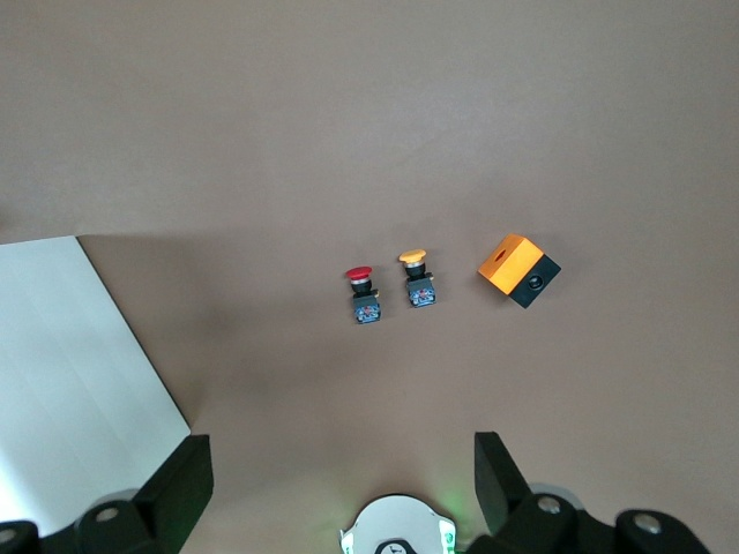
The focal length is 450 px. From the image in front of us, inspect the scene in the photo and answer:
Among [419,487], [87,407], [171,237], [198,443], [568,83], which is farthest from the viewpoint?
[419,487]

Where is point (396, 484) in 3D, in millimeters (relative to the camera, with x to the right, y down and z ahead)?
(39, 333, 722)

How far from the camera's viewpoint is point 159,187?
640mm

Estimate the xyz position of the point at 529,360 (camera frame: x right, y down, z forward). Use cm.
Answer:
(23.9, 12.4, 67.7)

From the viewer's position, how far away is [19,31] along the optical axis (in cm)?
60.4

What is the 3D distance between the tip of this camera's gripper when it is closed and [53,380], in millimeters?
498

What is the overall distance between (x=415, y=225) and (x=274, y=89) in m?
0.271

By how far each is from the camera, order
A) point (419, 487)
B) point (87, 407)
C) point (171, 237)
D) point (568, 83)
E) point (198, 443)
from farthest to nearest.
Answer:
1. point (419, 487)
2. point (171, 237)
3. point (568, 83)
4. point (87, 407)
5. point (198, 443)

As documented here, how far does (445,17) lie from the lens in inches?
23.17

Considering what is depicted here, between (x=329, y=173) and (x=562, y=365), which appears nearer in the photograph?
(x=329, y=173)

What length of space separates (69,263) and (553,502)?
2.274 ft

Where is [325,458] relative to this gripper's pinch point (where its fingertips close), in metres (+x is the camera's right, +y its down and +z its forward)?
(-0.065, 0.230, 0.553)

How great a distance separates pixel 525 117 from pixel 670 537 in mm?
606

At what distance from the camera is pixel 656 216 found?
0.631 metres

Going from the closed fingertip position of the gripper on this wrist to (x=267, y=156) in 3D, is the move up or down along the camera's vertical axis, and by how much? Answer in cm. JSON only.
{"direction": "up", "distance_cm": 23.2}

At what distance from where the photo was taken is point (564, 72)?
1.960ft

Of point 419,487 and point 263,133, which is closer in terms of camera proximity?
point 263,133

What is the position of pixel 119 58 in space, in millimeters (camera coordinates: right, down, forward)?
(-347, -303, 607)

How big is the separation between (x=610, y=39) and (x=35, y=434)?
831 millimetres

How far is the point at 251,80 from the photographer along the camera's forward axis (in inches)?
23.97

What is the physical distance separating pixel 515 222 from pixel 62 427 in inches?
24.37

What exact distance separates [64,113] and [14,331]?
324 mm

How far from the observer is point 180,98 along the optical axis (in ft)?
2.020

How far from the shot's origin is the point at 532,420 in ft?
2.283

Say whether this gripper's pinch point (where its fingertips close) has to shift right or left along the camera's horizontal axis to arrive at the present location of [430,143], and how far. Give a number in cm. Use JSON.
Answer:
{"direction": "right", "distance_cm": 9.1}

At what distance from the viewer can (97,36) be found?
60.3 centimetres

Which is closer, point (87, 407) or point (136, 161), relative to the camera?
point (87, 407)
